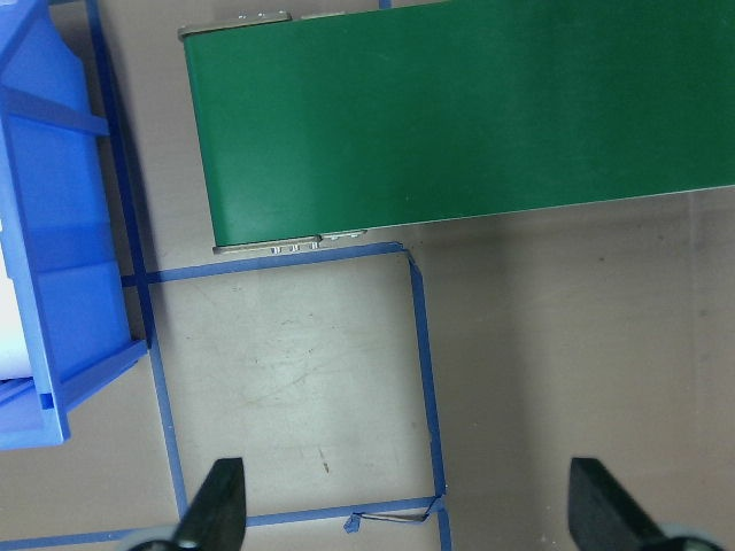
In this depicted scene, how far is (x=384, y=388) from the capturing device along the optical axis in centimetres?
47.9

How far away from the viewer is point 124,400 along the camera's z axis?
1.582 feet

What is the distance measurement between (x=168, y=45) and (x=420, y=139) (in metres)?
0.232

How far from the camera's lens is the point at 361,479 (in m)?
0.491

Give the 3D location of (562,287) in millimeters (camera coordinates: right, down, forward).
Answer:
(167, 9, 465)

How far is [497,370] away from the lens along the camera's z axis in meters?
0.476

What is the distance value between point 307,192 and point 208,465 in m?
0.277

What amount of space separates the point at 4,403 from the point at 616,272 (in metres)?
0.505

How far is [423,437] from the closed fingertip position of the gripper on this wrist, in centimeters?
33.8

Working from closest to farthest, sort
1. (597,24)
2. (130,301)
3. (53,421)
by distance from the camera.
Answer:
1. (53,421)
2. (597,24)
3. (130,301)

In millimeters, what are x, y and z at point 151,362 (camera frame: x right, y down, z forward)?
(-196, 76, 477)

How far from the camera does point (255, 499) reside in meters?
0.494

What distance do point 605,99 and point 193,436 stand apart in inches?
17.33

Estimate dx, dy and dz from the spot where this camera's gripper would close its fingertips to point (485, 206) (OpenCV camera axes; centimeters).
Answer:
(7.0, -10.9, 22.4)

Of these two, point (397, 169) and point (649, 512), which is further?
point (649, 512)

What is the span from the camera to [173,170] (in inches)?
17.88

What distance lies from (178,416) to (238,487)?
1.243 ft

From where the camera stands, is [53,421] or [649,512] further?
[649,512]

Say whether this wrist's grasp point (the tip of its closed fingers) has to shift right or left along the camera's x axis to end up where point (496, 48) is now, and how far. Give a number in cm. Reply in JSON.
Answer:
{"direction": "right", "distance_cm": 7.6}

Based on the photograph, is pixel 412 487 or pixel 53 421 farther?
pixel 412 487

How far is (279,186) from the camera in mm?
387

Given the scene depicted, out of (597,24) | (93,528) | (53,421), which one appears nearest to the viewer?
(53,421)

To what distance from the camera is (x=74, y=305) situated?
1.270 feet

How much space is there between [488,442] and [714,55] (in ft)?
1.159

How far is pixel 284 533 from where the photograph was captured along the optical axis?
498mm

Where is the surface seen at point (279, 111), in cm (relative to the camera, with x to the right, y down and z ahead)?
(-6.5, -11.9, 38.1)

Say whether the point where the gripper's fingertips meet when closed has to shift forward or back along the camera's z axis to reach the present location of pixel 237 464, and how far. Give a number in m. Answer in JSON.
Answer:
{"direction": "back", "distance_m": 0.018}
